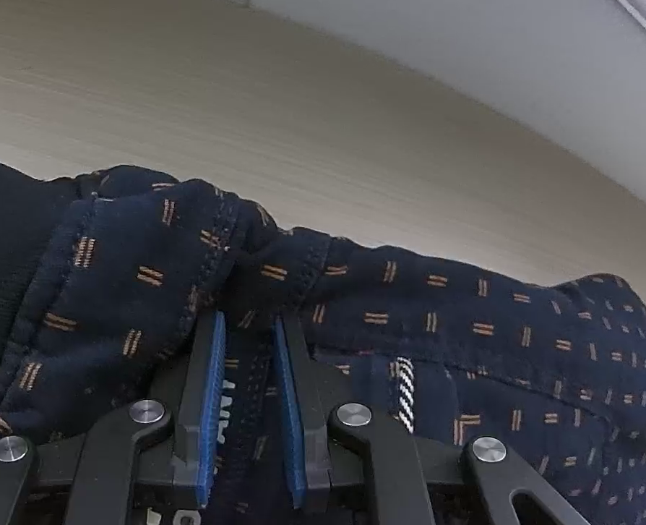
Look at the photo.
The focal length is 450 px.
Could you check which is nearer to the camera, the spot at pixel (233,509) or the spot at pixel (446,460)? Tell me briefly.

Should be the spot at pixel (446,460).

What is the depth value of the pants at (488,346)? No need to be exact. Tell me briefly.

Roughly 156 mm from the viewpoint.

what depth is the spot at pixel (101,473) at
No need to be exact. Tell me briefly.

Around 60 mm.

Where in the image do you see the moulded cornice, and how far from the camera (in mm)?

I can't answer that: there isn't a moulded cornice in the photo.

